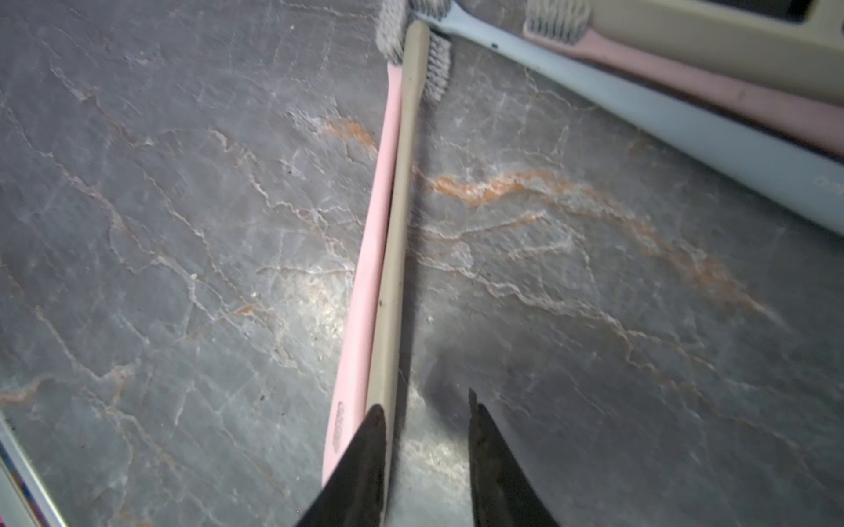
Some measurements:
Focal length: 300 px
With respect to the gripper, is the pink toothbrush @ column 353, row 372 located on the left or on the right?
My answer: left.
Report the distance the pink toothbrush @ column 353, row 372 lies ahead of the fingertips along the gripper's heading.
22 millimetres ahead.
